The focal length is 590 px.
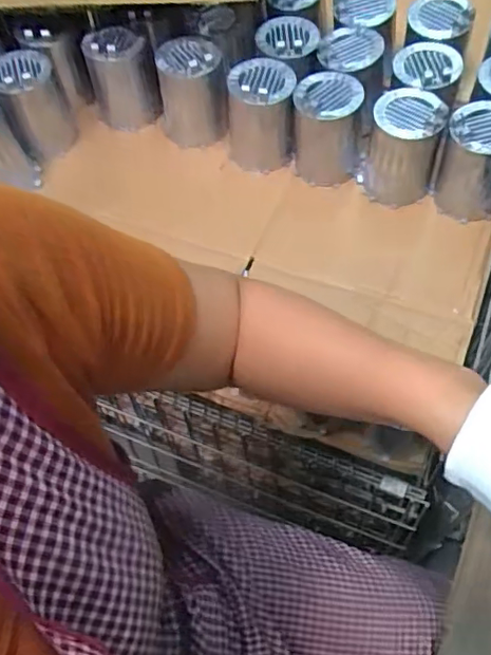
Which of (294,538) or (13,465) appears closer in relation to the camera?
(13,465)

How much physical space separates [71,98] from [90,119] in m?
0.040

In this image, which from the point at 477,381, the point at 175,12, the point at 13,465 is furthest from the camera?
the point at 175,12

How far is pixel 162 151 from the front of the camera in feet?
2.942

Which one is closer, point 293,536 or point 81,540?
point 81,540

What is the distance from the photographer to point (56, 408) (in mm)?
288

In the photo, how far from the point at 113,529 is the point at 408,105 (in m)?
0.626

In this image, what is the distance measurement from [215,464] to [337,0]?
738mm

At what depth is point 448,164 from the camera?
0.698 metres

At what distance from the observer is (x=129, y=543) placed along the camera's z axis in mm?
317

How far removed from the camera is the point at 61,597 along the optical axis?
0.906ft

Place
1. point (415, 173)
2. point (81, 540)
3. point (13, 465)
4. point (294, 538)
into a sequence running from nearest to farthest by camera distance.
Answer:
point (13, 465)
point (81, 540)
point (294, 538)
point (415, 173)

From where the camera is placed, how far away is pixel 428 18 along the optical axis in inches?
31.42

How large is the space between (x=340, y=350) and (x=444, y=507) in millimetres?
954

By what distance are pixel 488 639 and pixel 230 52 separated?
2.582 feet

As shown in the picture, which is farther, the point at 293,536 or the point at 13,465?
the point at 293,536

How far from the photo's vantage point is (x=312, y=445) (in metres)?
0.786

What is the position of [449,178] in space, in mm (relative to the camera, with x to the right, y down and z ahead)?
(244, -178, 707)

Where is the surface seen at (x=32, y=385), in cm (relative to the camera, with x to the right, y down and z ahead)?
(-9.8, 2.7, 27.5)

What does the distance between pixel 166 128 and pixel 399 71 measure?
1.087 ft

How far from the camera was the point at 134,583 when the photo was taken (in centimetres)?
31.3

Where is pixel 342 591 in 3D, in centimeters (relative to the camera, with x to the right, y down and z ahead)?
(9.6, 26.2, 56.3)

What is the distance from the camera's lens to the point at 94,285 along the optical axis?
0.983ft
